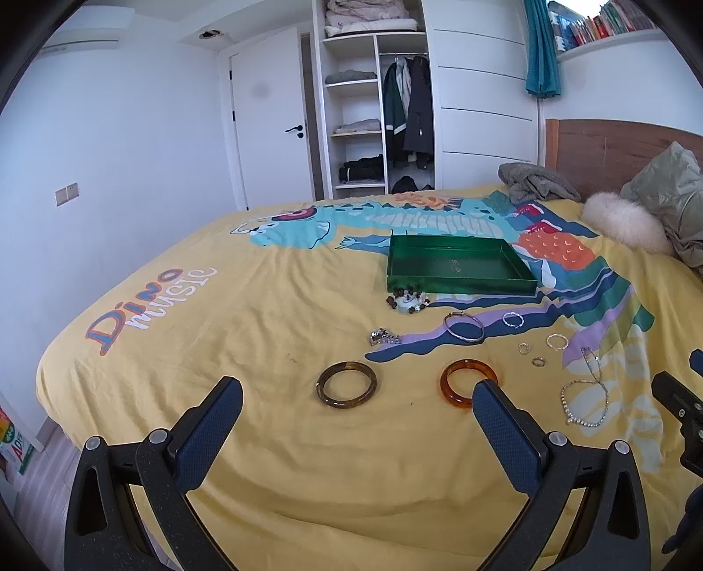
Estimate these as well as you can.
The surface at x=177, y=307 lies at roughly 507 millimetres from the camera.
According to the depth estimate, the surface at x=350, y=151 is 1990 millimetres from the camera.
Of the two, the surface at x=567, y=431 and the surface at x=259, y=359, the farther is the surface at x=259, y=359.
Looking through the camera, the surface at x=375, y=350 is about 385 millimetres away.
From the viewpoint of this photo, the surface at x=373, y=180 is 1788 millimetres away.
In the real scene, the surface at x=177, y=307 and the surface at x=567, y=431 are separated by 723 millimetres, point to point.
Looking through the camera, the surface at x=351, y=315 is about 455 millimetres away.
